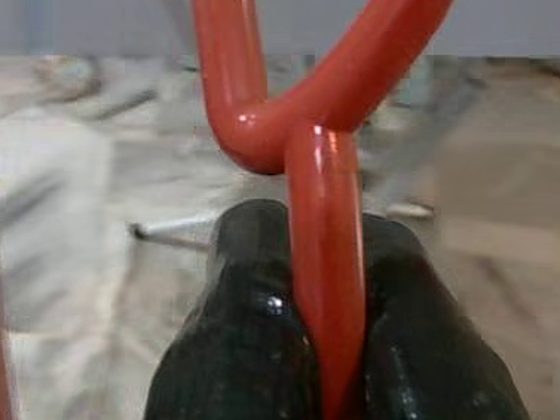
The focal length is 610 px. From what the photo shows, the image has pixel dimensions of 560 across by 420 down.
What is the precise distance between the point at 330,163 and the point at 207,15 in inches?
1.04

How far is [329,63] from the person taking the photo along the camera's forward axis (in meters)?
0.065

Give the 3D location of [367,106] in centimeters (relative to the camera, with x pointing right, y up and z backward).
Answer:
(0.9, 1.1, -6.4)

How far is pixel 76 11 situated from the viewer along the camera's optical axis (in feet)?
0.697

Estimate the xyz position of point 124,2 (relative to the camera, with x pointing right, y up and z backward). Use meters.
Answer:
(-0.056, 0.075, -0.213)

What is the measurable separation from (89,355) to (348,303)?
96.3cm

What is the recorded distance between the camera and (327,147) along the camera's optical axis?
0.064 m

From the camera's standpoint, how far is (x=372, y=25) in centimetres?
6.2

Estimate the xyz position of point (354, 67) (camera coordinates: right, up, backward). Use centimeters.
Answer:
(0.8, 1.5, -6.2)

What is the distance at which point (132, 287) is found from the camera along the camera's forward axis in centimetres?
105.4

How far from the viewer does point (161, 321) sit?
1005 millimetres

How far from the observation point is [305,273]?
64mm

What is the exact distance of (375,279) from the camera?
2.72 inches

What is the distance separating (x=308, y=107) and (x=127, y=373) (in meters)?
0.936

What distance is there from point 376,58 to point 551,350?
1.066m

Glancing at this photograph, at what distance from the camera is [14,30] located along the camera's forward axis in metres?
0.214
